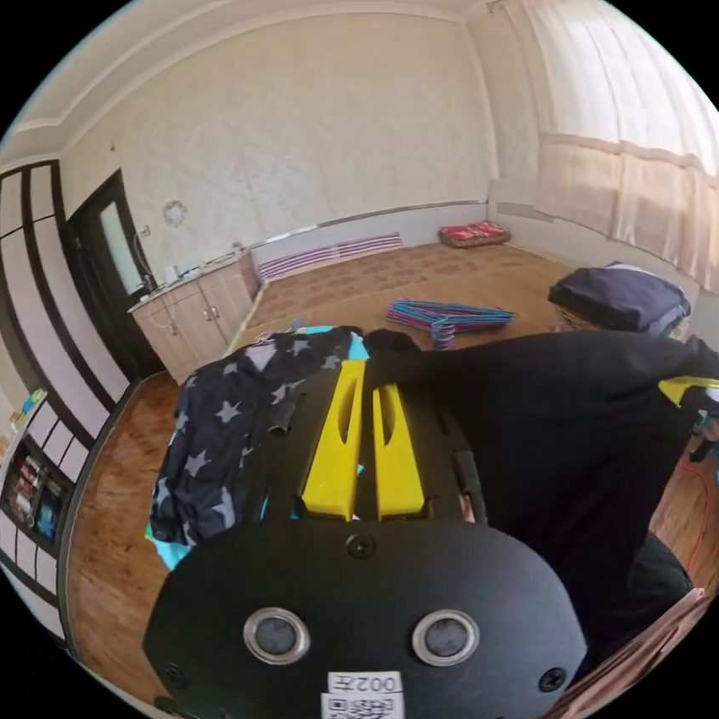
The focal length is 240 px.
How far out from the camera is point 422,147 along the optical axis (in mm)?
1892

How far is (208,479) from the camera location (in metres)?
0.517

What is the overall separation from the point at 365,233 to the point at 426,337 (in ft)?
6.207

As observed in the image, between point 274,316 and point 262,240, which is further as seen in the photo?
point 262,240

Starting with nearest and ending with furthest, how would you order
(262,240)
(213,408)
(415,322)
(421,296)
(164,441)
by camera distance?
(213,408) → (415,322) → (421,296) → (164,441) → (262,240)

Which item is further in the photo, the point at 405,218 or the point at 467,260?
the point at 405,218

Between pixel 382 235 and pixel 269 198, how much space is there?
1.281m

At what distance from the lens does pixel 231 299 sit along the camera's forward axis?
2.045 meters

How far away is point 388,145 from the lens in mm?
1857

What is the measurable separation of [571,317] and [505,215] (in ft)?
7.524

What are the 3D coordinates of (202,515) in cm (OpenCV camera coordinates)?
(-41.6, 40.4, 46.4)

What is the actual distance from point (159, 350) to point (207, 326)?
0.780 metres

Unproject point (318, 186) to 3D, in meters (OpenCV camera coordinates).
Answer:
(-0.434, -1.760, 2.035)

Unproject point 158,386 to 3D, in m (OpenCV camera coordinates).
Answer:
(-2.821, 0.371, 2.631)

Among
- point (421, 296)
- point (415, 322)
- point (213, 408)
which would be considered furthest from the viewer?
point (421, 296)

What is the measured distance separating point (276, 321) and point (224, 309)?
95.6cm

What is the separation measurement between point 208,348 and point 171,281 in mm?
914

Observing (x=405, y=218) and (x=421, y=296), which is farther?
(x=405, y=218)

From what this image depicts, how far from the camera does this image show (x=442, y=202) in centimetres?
228.6

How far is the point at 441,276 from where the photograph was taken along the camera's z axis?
159.3cm

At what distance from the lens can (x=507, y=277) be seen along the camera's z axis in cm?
140.6

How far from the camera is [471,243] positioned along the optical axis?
2.101m

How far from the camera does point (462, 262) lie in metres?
1.787
